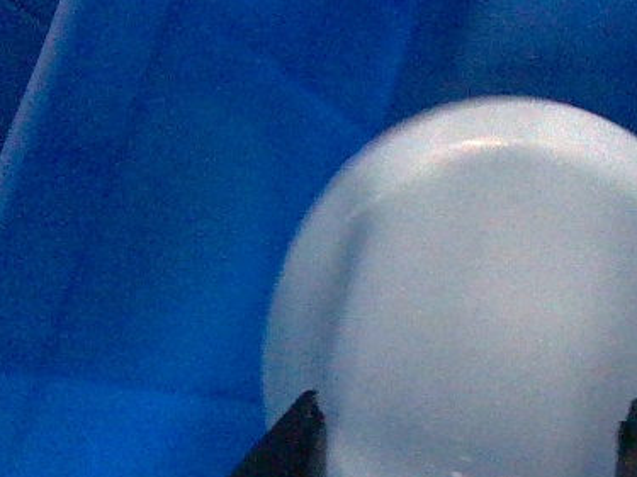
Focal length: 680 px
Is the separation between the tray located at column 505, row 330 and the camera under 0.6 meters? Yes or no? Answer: yes
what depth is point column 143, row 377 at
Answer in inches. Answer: roughly 10.4 inches
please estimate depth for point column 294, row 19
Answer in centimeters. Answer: roughly 29.9 centimeters
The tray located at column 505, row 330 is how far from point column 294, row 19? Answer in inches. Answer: roughly 6.3 inches
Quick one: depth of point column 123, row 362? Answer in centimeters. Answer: roughly 25.7 centimeters
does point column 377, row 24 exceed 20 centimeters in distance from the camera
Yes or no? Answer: yes
